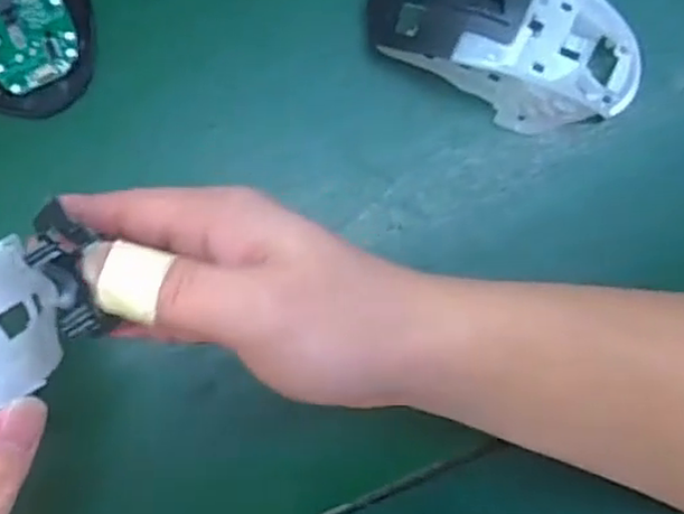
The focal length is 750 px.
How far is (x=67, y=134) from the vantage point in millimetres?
342

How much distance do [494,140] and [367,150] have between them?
2.19 inches

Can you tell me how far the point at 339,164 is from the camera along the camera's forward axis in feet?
1.130

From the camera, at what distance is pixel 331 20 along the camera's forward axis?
346mm

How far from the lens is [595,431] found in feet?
0.922

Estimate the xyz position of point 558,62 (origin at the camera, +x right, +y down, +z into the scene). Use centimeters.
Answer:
(8.6, -8.2, 32.3)

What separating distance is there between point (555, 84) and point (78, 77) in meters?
0.213

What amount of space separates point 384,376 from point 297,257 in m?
0.047

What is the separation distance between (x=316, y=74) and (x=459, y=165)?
76 mm

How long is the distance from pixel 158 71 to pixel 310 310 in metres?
0.170

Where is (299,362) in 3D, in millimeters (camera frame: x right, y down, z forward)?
(-15, 32, 240)

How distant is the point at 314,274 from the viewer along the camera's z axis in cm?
24.3

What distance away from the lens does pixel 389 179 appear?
34.4 cm

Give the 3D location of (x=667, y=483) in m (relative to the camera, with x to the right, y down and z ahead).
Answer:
(0.106, 0.074, 0.287)

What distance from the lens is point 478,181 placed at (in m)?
0.348

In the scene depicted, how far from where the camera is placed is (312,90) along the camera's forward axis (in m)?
0.345

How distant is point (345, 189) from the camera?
1.129 ft
